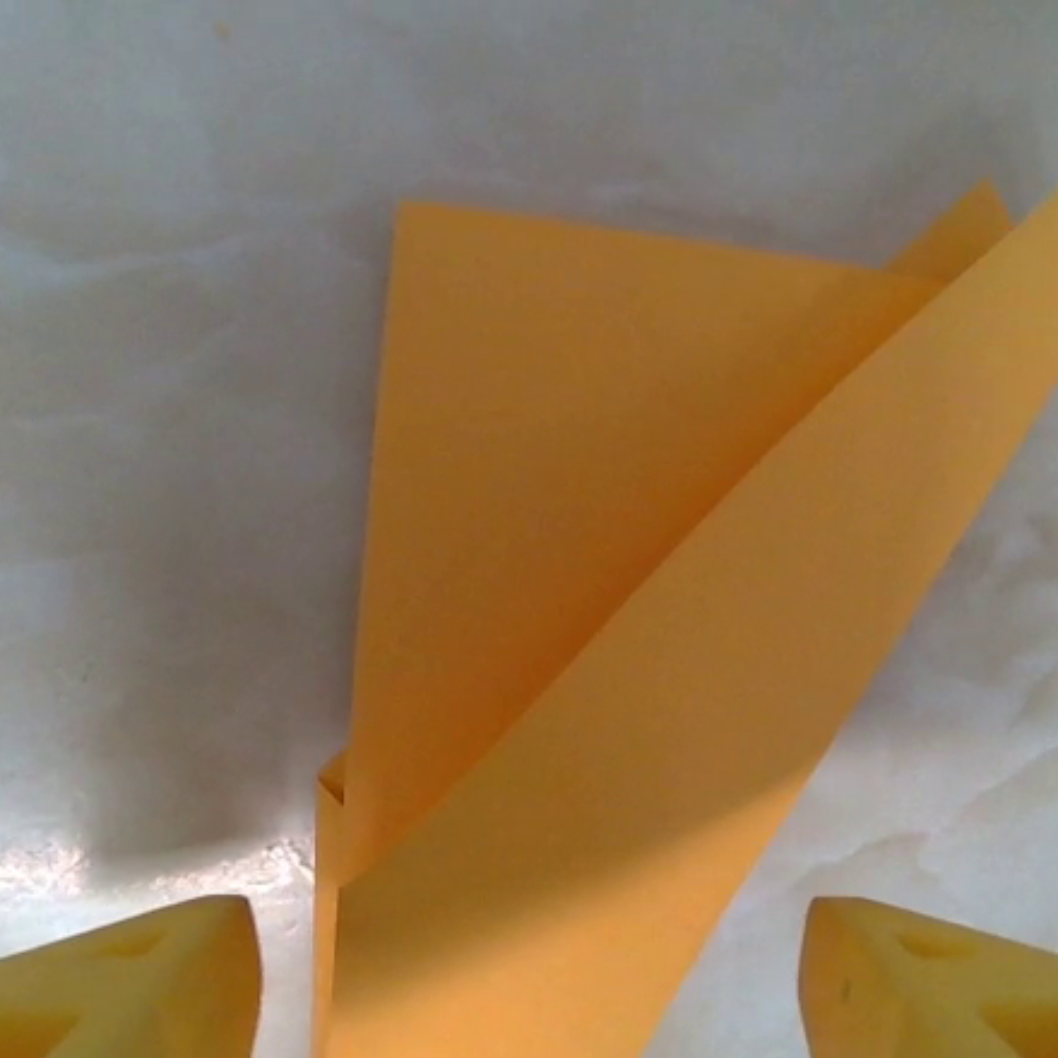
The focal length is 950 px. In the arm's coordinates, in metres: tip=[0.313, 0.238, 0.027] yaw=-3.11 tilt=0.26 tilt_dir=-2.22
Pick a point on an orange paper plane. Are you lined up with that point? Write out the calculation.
Orange paper plane: pixel (599, 698)
Going straight down, the gripper lands at: (533, 944)
Gap right in the picture ≈ 0.006 m
Gap up in the picture ≈ 0.026 m
Picture right, in the arm's axes = (cos(yaw), sin(yaw)) = (cos(-3.11), sin(-3.11)) = (-1.000, -0.032)
Picture up, in the arm's axes = (-sin(yaw), cos(yaw)) = (0.032, -1.000)
Move = gap right × picture right + gap up × picture up = 0.006 × (-1.000, -0.032) + 0.026 × (0.032, -1.000) = (-0.005, -0.026) m
Target = tip + move = (0.313, 0.238) + (-0.005, -0.026) = (0.308, 0.212) m
Distance to move = √((-0.005)² + (-0.026)²) = 0.026 m
Lined up (within 0.02 m)? 0.026 ≥ 0.02, so no
